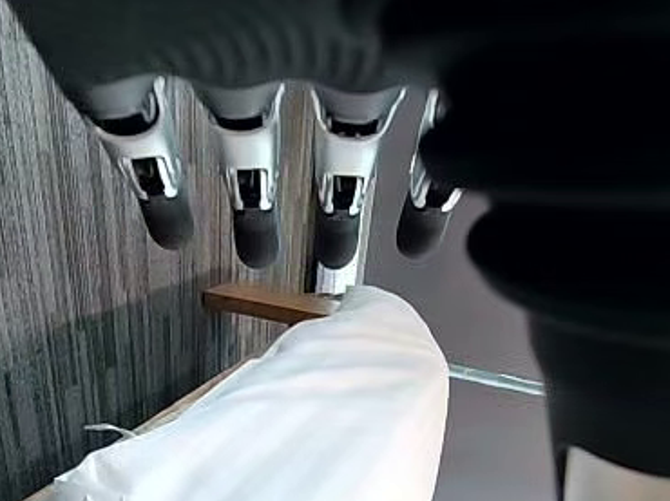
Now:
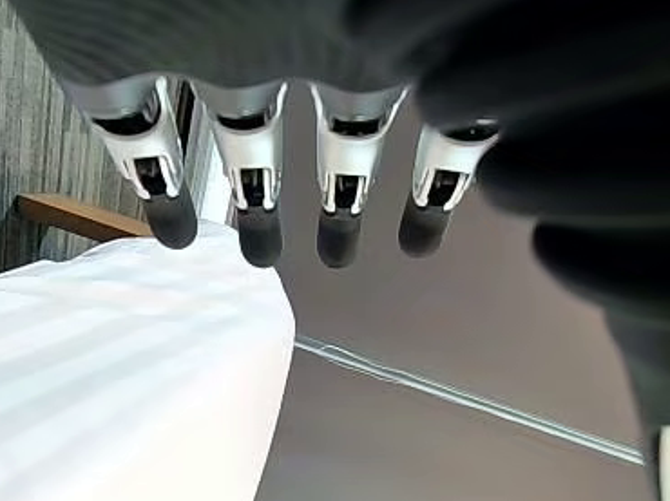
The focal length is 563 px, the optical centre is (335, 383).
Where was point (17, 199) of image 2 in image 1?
[203, 295]
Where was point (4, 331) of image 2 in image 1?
[259, 433]
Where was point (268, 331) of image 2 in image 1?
[430, 385]
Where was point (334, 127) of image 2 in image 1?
on the gripper
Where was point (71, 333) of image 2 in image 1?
[299, 425]
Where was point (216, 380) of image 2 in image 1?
[404, 444]
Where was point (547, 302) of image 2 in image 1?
out of view
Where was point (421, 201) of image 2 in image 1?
on the gripper
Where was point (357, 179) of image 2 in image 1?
on the gripper
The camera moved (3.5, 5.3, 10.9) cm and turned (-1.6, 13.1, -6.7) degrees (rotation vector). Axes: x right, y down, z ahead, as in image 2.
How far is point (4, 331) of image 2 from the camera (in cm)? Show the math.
Match in image 1: (259, 433)
Lens distortion: small
Corrected for the turn = (259, 433) rotated by (1.6, -13.1, 6.7) degrees = (117, 402)
Shift in x = 117 − 4 = 113 px
Pixels from centre = 117 − 335 = -218 px
Depth = (focal length × move right − pixels from centre × move ahead) / shift = (563 × 3.5 − (-218) × 10.9) / 113 = (1970.5 − (-2376.2)) / 113 = 4346.7 / 113 = 38.5 cm
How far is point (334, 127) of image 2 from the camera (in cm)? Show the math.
Match in image 1: it moves with the camera, so can't triangulate
Depth by eye ≈ 12.9 cm
